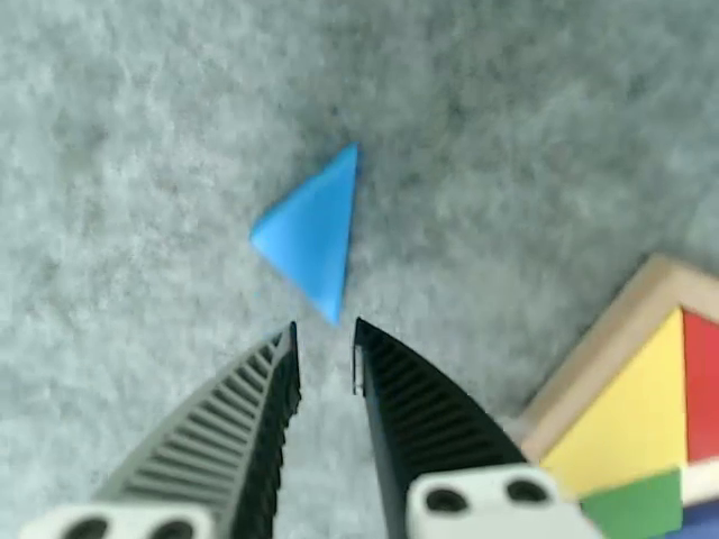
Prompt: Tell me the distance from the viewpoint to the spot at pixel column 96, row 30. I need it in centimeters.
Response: Roughly 11cm.

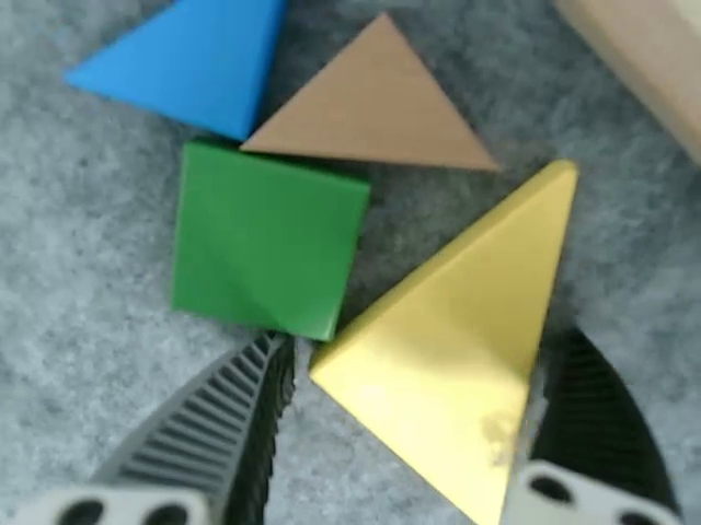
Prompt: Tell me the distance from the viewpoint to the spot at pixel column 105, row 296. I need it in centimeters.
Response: Roughly 11cm.

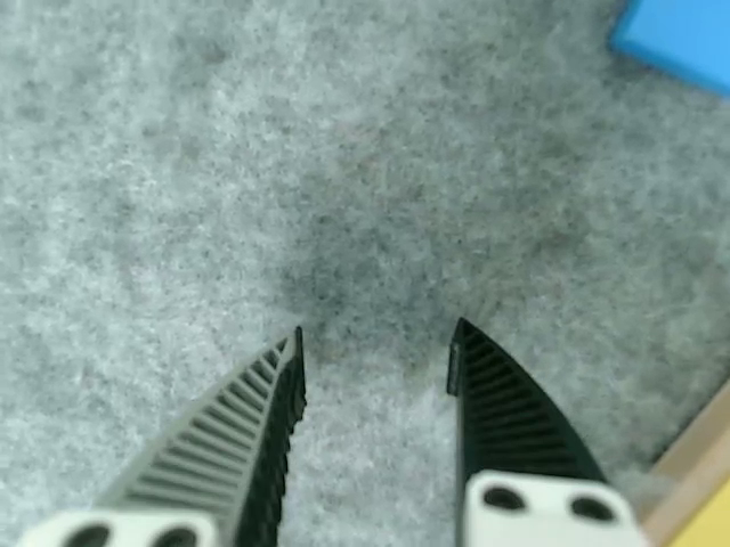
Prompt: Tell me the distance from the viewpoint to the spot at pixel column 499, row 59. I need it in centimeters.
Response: Roughly 10cm.

